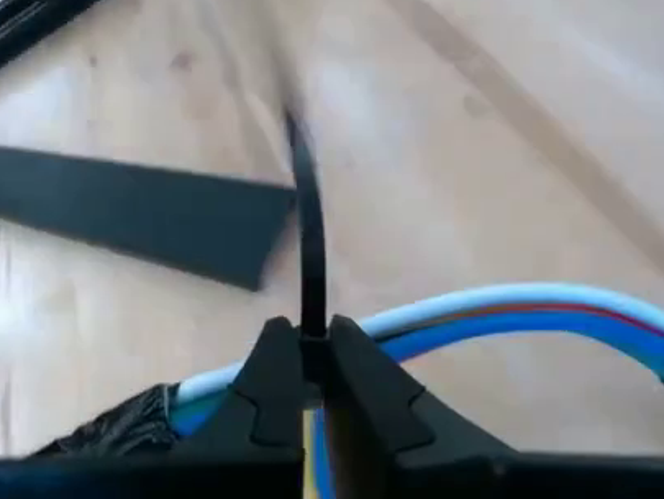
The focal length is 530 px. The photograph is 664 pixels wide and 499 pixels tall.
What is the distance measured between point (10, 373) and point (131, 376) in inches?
3.17

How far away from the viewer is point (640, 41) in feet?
0.760

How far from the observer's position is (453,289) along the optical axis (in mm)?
203

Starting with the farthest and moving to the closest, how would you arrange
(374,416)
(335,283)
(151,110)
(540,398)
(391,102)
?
(151,110), (391,102), (335,283), (540,398), (374,416)

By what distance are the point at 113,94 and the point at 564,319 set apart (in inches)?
12.72

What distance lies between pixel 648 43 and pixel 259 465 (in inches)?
10.00

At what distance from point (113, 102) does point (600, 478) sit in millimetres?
368

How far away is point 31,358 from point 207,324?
0.104m

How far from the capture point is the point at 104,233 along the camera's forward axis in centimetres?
27.9

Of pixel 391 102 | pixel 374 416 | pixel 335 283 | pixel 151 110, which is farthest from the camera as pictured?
pixel 151 110

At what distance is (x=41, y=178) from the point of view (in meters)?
0.327

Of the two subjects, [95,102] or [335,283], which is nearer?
[335,283]

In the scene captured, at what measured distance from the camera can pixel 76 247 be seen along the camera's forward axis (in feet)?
0.942

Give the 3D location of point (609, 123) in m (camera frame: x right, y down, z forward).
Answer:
(0.105, -0.048, 0.217)

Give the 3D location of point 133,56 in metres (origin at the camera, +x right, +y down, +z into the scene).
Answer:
(-0.141, -0.137, 0.365)

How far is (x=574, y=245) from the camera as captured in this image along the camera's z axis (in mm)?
196

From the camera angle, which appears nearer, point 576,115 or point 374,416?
point 374,416

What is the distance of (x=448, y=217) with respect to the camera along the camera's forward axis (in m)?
0.219

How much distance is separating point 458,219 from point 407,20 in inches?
5.05

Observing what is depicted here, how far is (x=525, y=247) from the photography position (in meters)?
0.202

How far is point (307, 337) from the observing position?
9.4 centimetres

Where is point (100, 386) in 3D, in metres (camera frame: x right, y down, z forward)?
(-0.106, 0.063, 0.233)

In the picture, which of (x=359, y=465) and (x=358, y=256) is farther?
(x=358, y=256)
